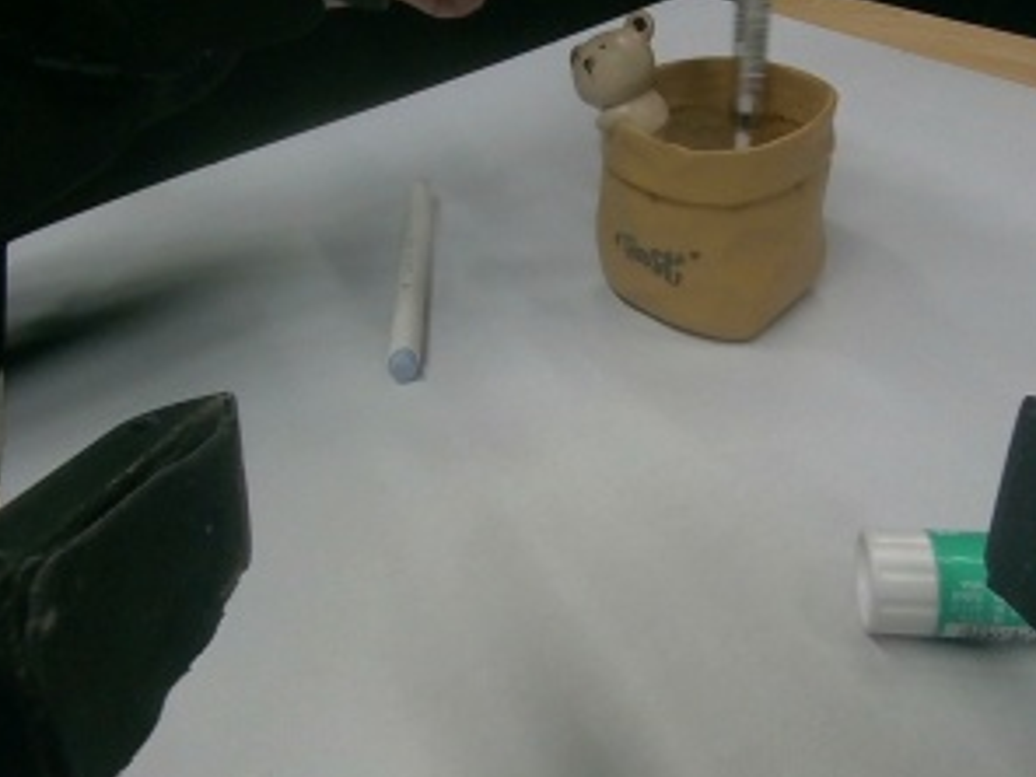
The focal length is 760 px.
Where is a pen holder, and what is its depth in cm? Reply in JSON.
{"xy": [715, 194], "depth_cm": 23.5}
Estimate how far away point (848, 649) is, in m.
0.188
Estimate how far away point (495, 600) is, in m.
0.215
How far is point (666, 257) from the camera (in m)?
0.262
